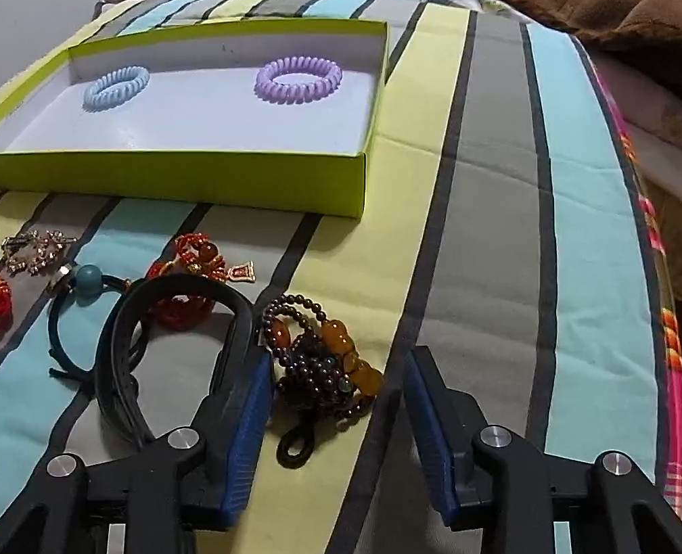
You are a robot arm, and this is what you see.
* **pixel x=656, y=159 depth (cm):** 39.3
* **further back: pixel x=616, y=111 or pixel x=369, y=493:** pixel x=616, y=111
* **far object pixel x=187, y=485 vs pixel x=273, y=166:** pixel x=273, y=166
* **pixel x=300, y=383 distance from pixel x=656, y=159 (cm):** 52.0
